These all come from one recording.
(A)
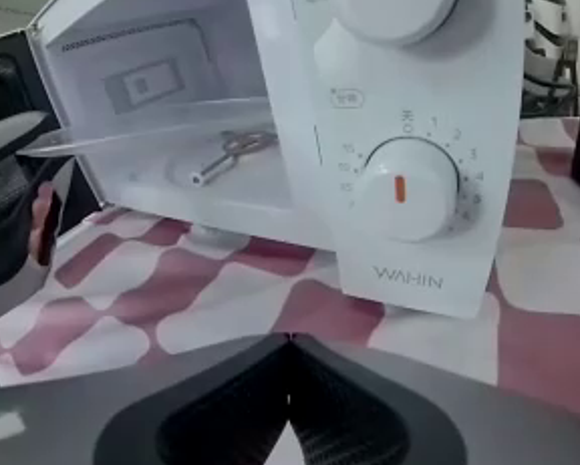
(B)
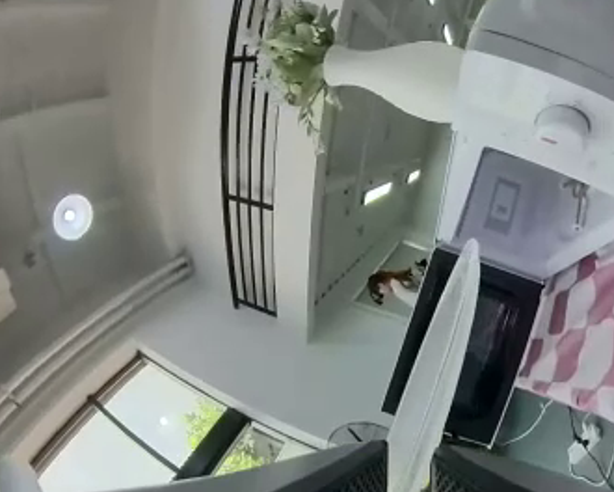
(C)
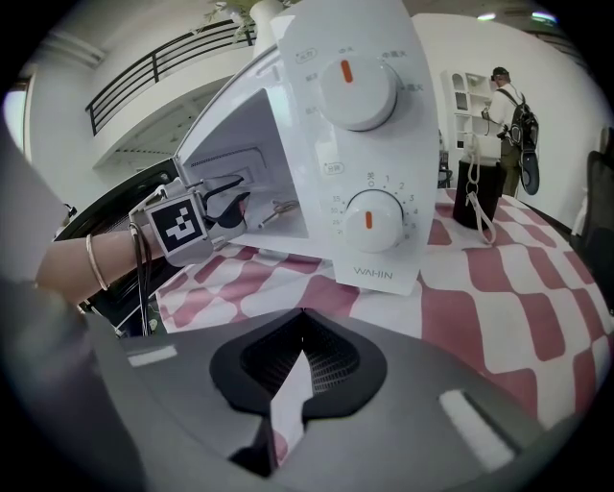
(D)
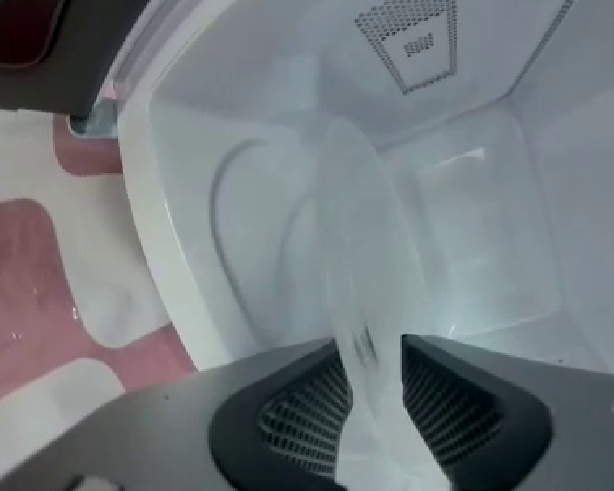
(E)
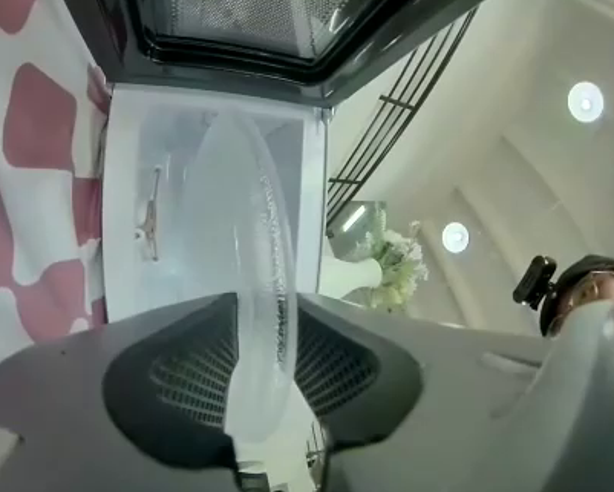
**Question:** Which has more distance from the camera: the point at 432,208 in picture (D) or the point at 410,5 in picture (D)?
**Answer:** point at 432,208 in picture (D)

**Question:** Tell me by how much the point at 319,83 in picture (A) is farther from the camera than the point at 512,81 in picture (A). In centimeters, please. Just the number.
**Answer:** 3.3

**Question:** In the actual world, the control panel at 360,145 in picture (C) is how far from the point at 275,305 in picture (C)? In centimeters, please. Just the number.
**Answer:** 18.0

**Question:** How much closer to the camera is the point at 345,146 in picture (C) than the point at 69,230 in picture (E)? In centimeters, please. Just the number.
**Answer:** 5.1

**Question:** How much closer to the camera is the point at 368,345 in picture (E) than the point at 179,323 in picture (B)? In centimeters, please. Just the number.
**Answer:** 373.4

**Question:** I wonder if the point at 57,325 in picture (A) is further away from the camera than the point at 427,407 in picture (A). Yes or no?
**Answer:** Yes.

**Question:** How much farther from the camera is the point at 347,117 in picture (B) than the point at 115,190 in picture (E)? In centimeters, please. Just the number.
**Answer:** 268.9

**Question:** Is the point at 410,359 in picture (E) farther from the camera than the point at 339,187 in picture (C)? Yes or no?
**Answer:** No.

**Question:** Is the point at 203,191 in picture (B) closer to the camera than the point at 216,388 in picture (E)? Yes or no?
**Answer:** No.

